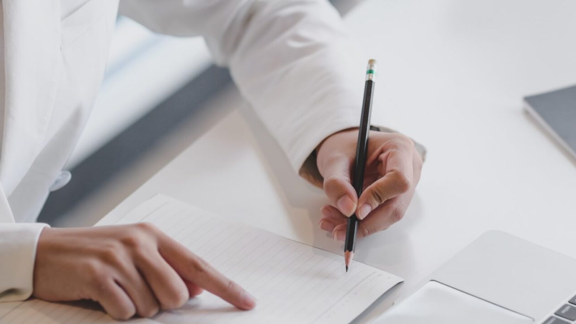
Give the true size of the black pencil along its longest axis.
About 6.4 inches, I think.

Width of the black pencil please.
Best guess: 0.3 inches.

